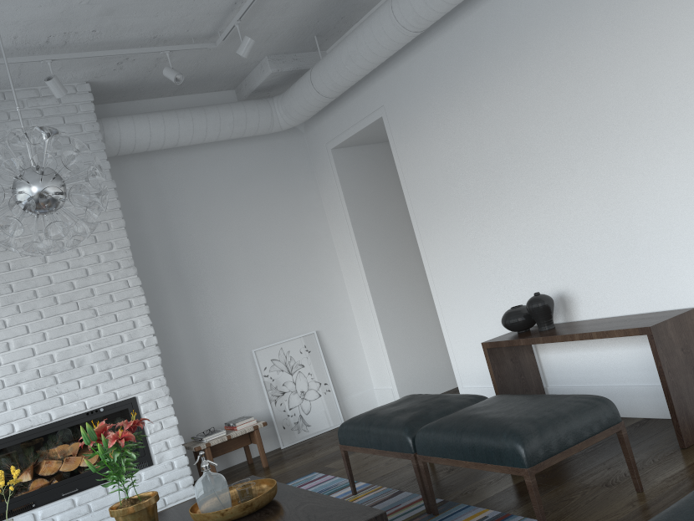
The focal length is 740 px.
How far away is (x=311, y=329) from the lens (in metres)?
6.85

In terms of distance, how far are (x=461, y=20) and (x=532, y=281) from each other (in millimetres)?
1795

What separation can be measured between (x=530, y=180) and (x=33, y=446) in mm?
3770

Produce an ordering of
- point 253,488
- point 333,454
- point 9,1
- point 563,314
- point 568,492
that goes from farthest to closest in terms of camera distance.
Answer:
1. point 333,454
2. point 563,314
3. point 9,1
4. point 568,492
5. point 253,488

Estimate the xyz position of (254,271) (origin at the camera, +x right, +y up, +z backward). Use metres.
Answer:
(-0.83, -0.10, -6.68)

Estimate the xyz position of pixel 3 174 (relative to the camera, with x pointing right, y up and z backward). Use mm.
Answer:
(-1338, 337, -2934)

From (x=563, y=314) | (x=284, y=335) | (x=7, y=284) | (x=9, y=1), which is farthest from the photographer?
(x=284, y=335)

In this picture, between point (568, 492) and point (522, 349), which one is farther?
point (522, 349)

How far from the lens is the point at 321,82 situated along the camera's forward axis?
5.78 m

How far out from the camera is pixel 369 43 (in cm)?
512

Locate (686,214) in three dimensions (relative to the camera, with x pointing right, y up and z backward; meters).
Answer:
(1.75, 0.24, -3.77)

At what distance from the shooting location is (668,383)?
3.60 m

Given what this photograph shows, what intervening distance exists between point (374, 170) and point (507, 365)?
2.75 metres

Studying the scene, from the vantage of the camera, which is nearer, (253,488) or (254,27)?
(253,488)

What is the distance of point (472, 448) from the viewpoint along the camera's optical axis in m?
3.25

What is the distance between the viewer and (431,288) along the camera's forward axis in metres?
5.88

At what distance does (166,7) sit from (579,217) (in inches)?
114

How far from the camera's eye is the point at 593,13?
3979mm

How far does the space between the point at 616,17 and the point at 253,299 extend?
3930mm

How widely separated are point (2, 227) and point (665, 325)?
3058mm

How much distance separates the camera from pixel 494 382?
476 cm

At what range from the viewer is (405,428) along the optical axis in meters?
3.77

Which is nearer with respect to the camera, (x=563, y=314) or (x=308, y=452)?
(x=563, y=314)
